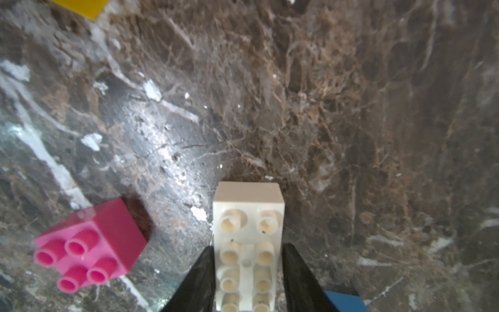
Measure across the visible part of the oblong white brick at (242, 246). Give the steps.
True size ≈ 3.2 cm
Edge pixels: (213, 246), (281, 246)
Size in pixels = 281 − 213 = 68 px
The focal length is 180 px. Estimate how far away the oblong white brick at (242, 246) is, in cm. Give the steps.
Distance from the camera = focal length × true size / size in pixels = 180 × 3.2 / 68 = 8.5 cm
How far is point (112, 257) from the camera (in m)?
0.08
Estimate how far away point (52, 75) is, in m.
0.08
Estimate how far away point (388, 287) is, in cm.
11.8
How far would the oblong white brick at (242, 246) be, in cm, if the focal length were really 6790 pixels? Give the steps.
Distance from the camera = focal length × true size / size in pixels = 6790 × 3.2 / 68 = 319.5 cm
